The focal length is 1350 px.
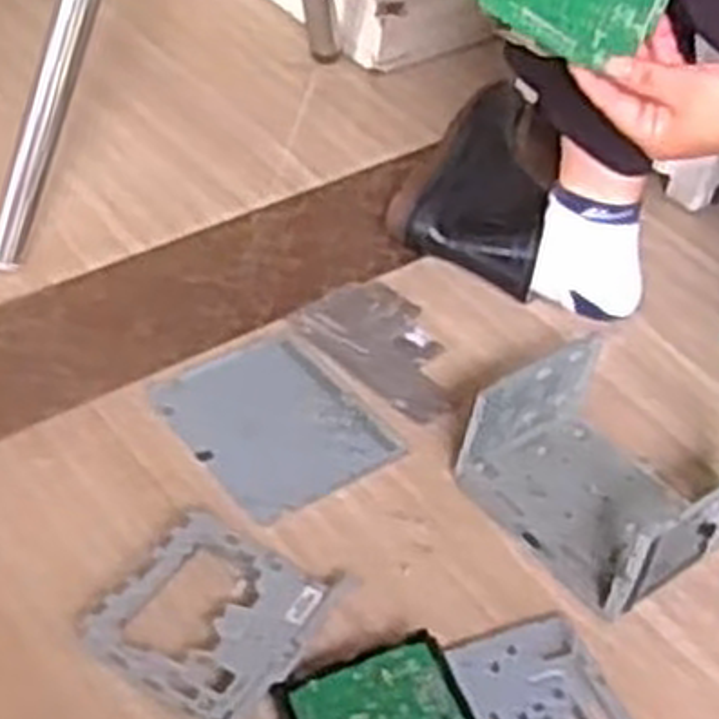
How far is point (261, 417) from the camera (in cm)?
113.4

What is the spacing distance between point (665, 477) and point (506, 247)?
272 mm

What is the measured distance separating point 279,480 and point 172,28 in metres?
0.73

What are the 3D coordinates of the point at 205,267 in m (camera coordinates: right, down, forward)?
(-0.144, -0.086, 1.257)

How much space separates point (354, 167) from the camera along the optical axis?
1460mm

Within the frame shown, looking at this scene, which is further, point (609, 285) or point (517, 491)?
point (609, 285)

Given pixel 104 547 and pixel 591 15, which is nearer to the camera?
pixel 591 15

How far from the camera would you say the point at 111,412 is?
1114 mm

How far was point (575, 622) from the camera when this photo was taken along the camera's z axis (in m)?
1.02

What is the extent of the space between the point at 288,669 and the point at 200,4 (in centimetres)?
97.5

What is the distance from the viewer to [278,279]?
125.6 centimetres

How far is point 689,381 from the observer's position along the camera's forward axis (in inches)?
48.34

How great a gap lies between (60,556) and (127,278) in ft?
1.06

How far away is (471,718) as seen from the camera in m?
0.91

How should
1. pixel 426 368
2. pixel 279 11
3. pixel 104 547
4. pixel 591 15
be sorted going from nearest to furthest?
pixel 591 15 → pixel 104 547 → pixel 426 368 → pixel 279 11

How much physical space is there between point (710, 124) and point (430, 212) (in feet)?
1.43

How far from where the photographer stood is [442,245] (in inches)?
50.60

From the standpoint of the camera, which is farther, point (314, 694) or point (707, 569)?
point (707, 569)

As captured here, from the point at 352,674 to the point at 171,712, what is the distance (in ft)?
0.41

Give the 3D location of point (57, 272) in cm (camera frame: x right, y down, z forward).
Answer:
(-27.8, -8.0, 122.7)

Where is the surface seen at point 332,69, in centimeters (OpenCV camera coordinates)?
(-3.1, -33.6, 155.3)

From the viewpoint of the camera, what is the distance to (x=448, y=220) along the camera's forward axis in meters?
1.28

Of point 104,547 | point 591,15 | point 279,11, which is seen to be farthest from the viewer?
point 279,11
